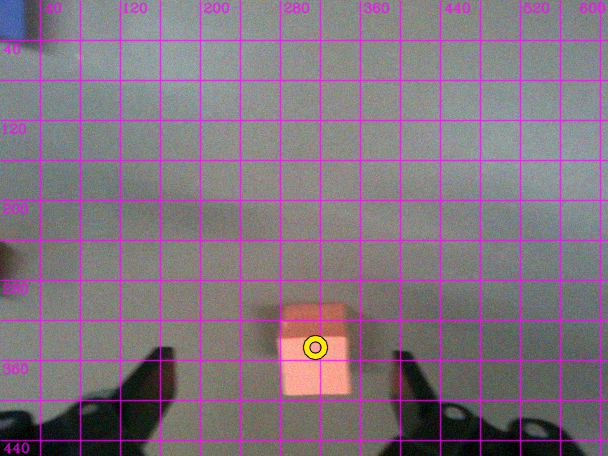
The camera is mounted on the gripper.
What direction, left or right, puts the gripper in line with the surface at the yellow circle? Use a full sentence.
The side of the gripper that the surface at the yellow circle is on is the right.
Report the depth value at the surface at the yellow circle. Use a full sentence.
The camera sees the surface at the yellow circle at a depth of 31.5 centimetres.
